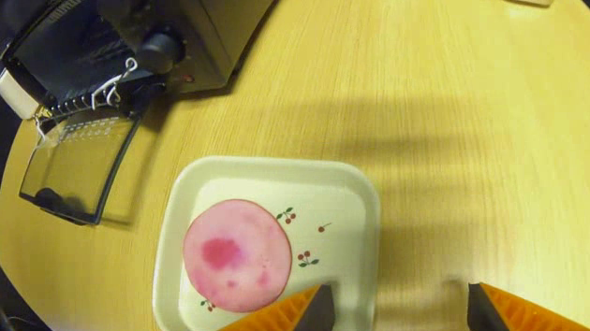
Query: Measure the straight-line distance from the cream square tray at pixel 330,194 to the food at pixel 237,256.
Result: 0.080 metres.
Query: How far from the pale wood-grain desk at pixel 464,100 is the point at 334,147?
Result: 0.108 metres.
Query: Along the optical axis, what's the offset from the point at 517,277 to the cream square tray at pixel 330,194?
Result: 0.069 metres.
